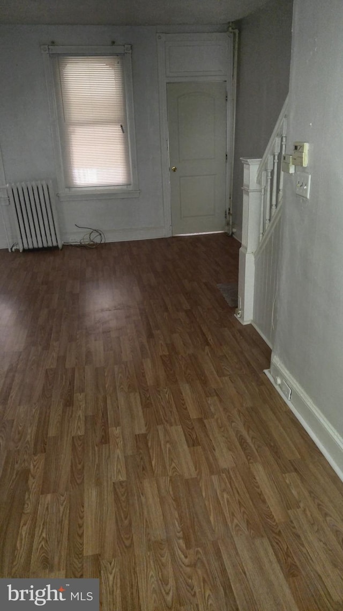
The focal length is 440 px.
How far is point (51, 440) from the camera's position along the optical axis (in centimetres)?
246

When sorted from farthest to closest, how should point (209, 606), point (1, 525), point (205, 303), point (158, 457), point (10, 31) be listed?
point (10, 31)
point (205, 303)
point (158, 457)
point (1, 525)
point (209, 606)

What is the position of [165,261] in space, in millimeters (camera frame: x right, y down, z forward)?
(-75, -534, 5398)

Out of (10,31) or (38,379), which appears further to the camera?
(10,31)

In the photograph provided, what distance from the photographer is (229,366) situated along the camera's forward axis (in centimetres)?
311

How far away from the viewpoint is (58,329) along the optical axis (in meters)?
3.76

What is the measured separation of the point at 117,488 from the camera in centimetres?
212

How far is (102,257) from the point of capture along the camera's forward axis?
568 cm

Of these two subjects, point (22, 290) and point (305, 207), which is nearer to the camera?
point (305, 207)

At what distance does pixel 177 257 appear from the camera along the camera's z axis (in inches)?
219

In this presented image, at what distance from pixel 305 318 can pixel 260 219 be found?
1.24 m

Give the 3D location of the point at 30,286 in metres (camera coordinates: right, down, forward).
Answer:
(-1.52, -0.20, 4.76)

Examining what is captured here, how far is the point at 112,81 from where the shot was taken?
5.69 metres

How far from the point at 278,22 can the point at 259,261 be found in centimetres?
267

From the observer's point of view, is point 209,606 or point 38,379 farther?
point 38,379

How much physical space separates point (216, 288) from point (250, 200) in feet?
4.25

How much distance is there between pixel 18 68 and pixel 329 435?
18.0 ft

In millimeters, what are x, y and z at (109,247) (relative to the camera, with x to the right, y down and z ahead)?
(-856, -797, 6109)

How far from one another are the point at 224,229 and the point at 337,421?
4803mm

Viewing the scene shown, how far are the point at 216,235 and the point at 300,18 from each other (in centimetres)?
436

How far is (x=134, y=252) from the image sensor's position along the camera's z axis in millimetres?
5855

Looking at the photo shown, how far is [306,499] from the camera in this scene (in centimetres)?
201

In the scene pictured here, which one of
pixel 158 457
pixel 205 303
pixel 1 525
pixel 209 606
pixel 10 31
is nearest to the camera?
pixel 209 606
